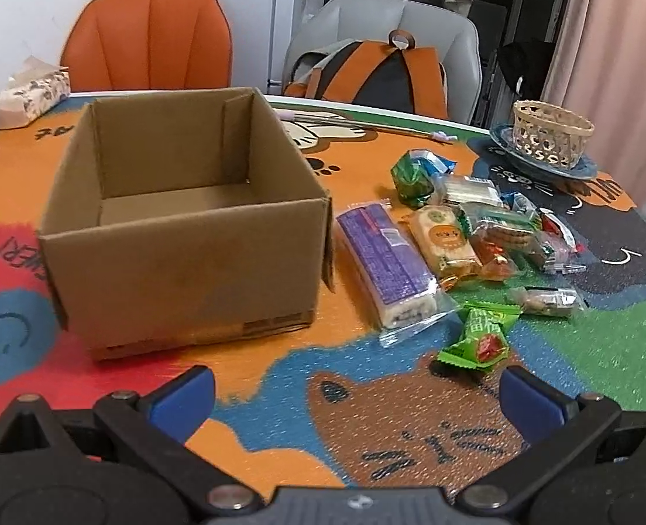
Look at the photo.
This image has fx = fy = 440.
Need depth of the cardboard box near 182,227 from the camera. A rough figure will do. Reply in plain English. Seen from the camera, the cardboard box near 182,227 lies at a depth of 20 cm.
How far is pixel 361,298 from where the picture was taken? A rough figure will do. Reply in plain English. The camera is separated from pixel 361,298 by 32 cm.
Less than 42 cm between the lens and pixel 196,28? No.
What is the Euclidean distance between pixel 361,298 and the cardboard box near 182,227? A rough figure will do. Reply in plain English. Measured point to point, pixel 361,298 and the cardboard box near 182,227 are 15 cm apart.
Estimate depth: pixel 229,439. A rough figure will do. Reply in plain English. The distance between the lens and pixel 229,439 is 22 cm.
Is pixel 394,497 more in the foreground than pixel 323,171? Yes.
how far away is pixel 245,366 from the camera in this shot
A rough figure will do. Reply in plain English. Pixel 245,366 is at a depth of 26 cm.
Give me the depth of pixel 559,384. A rough figure will do. Reply in plain English. Along the camera's viewing axis, pixel 559,384 is 26 cm out.
